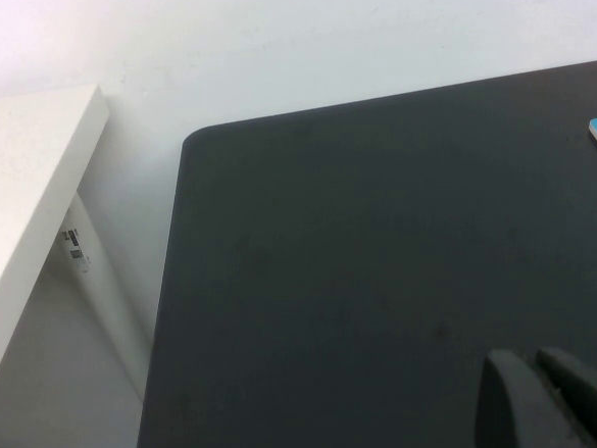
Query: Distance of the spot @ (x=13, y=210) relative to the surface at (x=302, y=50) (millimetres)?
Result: 307
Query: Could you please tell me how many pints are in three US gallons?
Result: 24 US pints
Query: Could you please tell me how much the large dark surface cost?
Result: I'm sorry, but the photo doesn't show what it cost.
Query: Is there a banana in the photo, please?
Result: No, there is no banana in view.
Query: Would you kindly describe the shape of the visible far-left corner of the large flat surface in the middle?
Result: Slightly rounded
